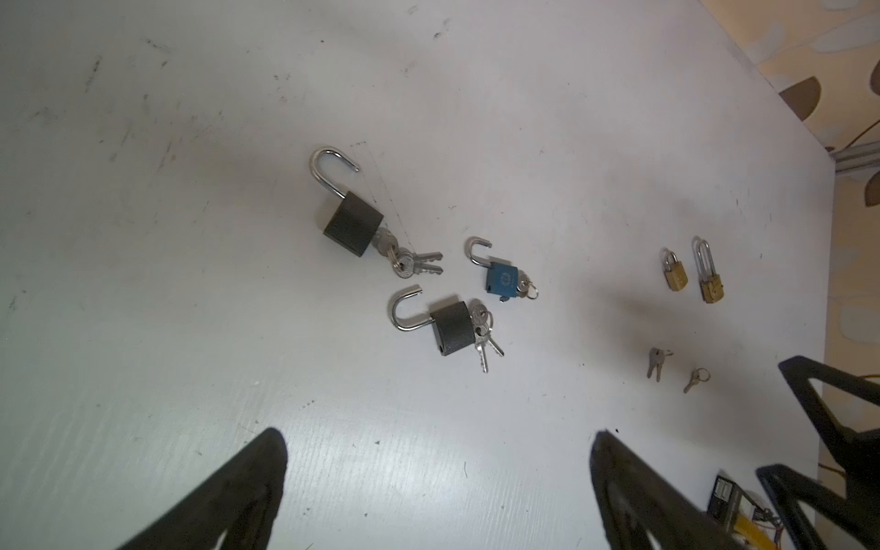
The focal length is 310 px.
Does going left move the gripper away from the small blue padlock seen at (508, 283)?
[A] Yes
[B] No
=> A
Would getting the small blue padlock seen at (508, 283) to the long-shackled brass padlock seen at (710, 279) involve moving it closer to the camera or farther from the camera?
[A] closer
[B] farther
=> B
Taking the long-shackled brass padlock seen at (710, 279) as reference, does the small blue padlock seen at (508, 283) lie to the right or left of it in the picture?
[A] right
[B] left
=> B
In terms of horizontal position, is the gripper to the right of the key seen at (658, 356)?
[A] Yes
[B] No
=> B
